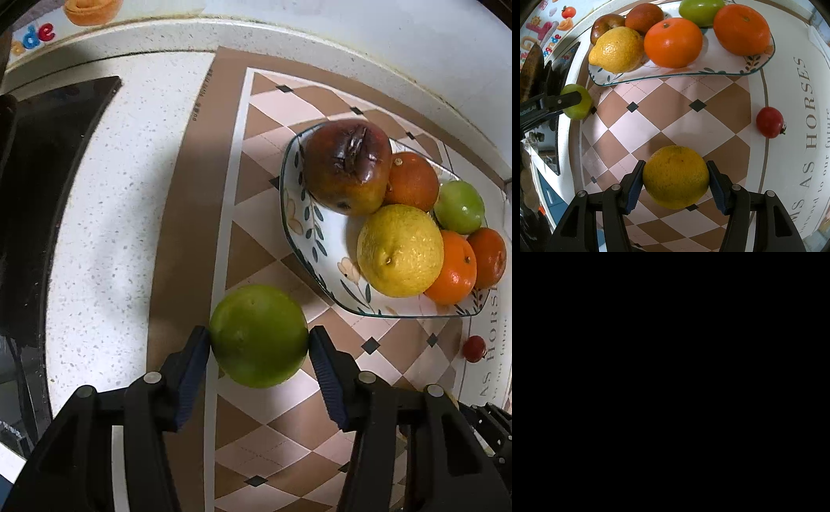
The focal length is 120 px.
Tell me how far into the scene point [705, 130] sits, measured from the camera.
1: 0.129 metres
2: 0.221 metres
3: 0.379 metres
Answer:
1
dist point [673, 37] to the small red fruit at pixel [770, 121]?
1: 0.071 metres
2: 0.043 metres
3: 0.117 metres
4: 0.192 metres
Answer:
3
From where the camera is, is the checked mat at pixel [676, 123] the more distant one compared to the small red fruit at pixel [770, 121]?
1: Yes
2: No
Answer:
1
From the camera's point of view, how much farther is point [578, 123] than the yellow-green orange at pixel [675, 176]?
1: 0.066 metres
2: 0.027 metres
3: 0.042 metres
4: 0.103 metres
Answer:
4
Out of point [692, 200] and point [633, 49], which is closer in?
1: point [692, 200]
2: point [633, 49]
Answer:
1
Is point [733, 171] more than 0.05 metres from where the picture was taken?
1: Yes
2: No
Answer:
1
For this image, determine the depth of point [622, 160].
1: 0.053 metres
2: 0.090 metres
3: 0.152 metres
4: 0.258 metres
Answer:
3
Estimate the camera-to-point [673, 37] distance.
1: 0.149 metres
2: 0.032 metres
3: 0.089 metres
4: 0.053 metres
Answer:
3
